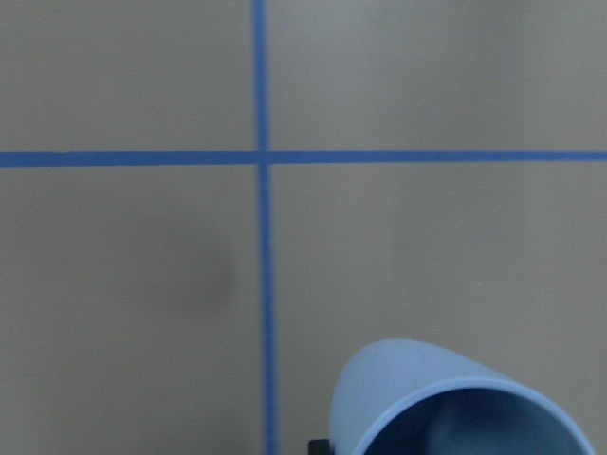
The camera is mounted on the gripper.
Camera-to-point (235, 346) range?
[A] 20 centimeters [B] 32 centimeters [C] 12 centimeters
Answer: [B]
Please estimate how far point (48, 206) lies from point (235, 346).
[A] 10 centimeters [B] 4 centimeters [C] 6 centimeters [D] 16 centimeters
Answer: [D]
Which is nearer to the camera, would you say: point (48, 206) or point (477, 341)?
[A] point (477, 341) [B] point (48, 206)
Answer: [B]
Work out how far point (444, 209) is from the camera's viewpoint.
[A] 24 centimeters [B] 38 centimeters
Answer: [B]
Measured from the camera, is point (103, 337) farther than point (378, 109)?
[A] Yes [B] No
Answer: [B]
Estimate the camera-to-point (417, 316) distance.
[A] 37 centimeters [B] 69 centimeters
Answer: [A]
